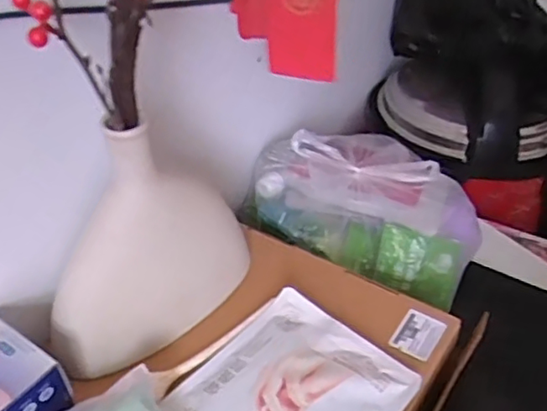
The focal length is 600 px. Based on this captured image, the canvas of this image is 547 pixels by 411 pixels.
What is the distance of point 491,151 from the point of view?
0.686 m

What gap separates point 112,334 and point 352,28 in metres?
0.627

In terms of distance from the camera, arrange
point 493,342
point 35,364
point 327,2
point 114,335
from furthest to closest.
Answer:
point 493,342, point 114,335, point 35,364, point 327,2

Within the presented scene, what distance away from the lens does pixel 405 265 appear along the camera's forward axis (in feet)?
1.793

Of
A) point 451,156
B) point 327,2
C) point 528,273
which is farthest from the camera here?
point 451,156

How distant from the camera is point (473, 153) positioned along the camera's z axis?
0.695 metres

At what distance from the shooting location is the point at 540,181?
695 mm

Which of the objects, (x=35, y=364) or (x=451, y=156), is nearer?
(x=35, y=364)

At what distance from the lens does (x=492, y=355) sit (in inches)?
21.04

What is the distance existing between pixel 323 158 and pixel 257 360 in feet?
0.784

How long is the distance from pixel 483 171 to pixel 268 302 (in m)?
0.343

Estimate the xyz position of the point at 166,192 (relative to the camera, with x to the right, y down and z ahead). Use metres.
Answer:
(-0.072, -0.009, 0.403)

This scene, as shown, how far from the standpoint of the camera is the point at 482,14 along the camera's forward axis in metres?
0.684

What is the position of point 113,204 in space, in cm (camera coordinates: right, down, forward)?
(-10.2, -0.1, 38.1)

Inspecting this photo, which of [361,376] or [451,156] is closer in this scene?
[361,376]

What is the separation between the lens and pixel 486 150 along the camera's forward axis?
687 mm

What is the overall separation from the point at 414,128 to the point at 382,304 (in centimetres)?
31.0

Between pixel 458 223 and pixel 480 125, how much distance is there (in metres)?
0.169

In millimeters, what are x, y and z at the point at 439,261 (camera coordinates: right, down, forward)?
(154, 52, 558)

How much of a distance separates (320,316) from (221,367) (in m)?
0.084

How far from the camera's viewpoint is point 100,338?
0.409 m

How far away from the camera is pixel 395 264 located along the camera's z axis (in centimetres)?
54.6
